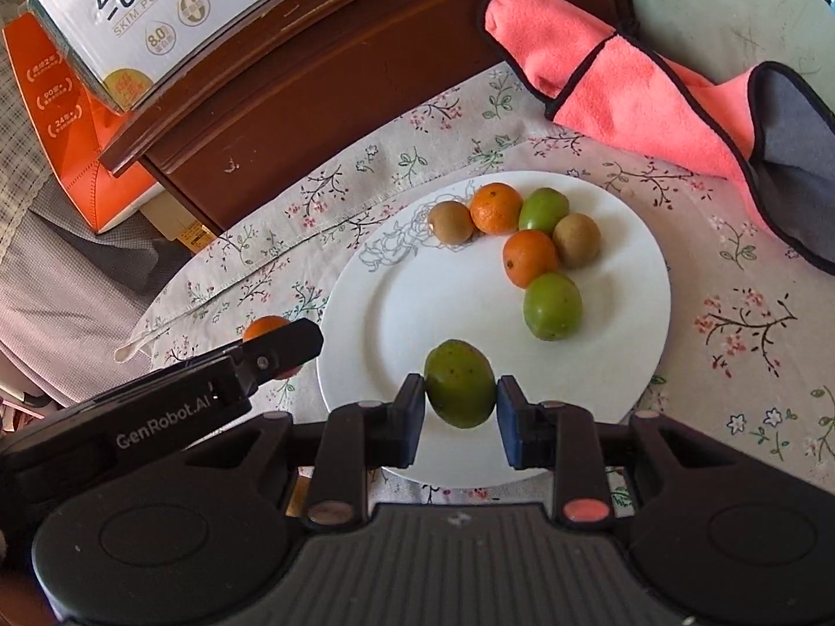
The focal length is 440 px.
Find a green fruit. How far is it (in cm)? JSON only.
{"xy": [458, 373], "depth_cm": 13.8}
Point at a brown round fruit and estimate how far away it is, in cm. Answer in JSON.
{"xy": [575, 236], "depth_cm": 22.1}
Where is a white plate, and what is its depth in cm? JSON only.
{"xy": [407, 294], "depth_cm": 27.2}
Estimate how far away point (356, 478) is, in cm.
6.7
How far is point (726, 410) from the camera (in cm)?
16.6
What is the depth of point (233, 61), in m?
0.258
